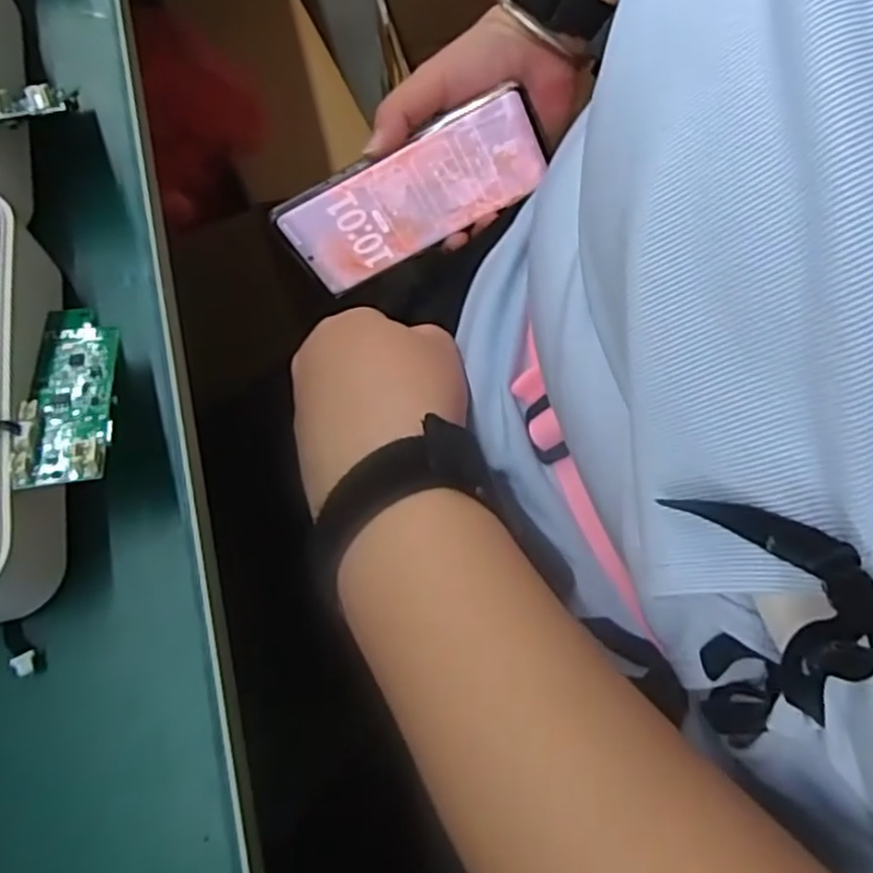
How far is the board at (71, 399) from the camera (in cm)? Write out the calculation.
Opposite edges: (71, 310), (58, 485)
True span across the line of sight ≈ 5.3 cm
Span in pixels = √((71 - 58)² + (485 - 310)²) = 175 px
Focal length ≈ 720 px
Distance from the camera = focal length · true span / span in pixels = 720 · 5.3 / 175 = 21.8 cm
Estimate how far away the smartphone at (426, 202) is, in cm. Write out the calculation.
Opposite edges: (295, 255), (537, 127)
True span across the line of sight ≈ 16.2 cm
Span in pixels = √((537 - 295)² + (255 - 127)²) = 274 px
Distance from the camera = focal length · true span / span in pixels = 720 · 16.2 / 274 = 42.6 cm
